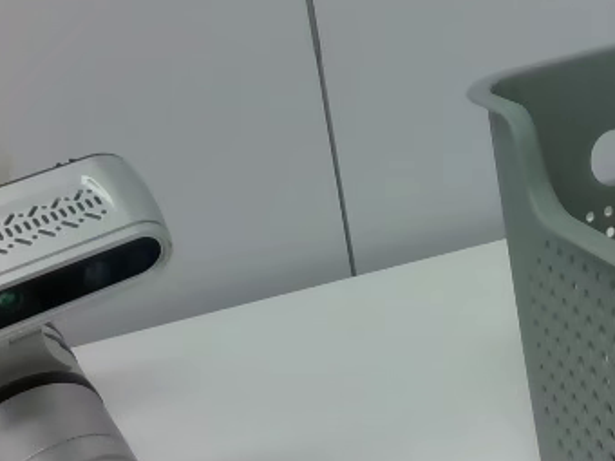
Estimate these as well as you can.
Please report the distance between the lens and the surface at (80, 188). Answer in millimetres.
406 millimeters.
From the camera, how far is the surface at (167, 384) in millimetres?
706 millimeters.
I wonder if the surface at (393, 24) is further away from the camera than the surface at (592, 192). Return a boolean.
True
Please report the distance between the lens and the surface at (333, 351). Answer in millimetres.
706 millimeters.
